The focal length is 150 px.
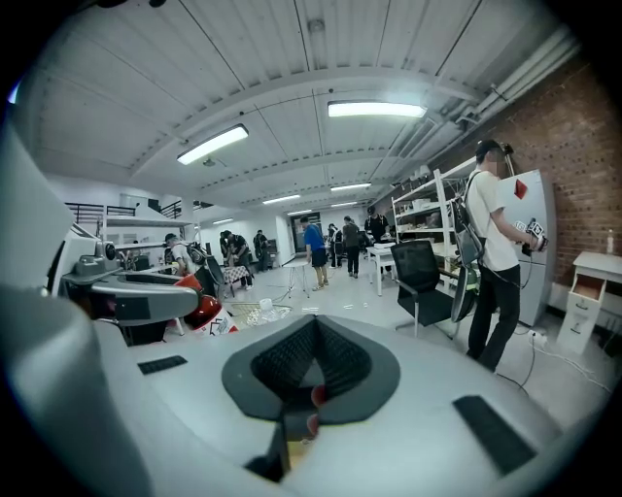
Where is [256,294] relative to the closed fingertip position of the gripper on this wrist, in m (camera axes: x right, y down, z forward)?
(-1.340, 1.151, 3.068)

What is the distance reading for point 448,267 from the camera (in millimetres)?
1836

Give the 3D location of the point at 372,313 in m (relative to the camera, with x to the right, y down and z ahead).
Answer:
(0.818, 0.983, 1.859)

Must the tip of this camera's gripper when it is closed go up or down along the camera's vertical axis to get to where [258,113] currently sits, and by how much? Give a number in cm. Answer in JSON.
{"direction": "up", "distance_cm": 179.2}

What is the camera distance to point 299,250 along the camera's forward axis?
5.232m

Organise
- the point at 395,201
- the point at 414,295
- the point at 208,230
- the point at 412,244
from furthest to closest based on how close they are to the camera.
1. the point at 208,230
2. the point at 395,201
3. the point at 412,244
4. the point at 414,295

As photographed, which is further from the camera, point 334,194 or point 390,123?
point 334,194

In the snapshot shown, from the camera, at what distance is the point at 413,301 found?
45.63 inches

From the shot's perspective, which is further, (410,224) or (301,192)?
(301,192)

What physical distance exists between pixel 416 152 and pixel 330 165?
1.984 metres

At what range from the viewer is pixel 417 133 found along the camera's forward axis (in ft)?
5.887

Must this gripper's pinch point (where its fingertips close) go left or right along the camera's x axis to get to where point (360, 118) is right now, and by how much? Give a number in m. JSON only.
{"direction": "right", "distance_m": 0.726}

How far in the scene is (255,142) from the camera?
7.033ft

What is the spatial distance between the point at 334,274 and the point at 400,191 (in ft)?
10.915

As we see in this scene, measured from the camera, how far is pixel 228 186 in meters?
3.656

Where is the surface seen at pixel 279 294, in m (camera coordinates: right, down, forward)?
(-0.766, 1.145, 3.094)

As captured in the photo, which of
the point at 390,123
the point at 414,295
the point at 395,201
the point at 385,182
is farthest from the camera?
the point at 385,182

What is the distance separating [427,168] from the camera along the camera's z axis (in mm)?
2130

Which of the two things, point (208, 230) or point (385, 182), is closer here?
point (385, 182)

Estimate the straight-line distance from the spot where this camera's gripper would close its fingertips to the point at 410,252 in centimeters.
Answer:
156.2

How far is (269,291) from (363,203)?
13.749 feet

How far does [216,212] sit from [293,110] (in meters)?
4.905

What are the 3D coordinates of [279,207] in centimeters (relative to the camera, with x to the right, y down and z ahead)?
(-121.0, -124.5, 496.2)

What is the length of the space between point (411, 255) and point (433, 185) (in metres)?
1.869

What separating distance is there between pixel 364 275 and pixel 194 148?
4.188m

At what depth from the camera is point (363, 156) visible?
9.309 ft

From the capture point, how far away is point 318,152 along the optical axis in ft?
9.284
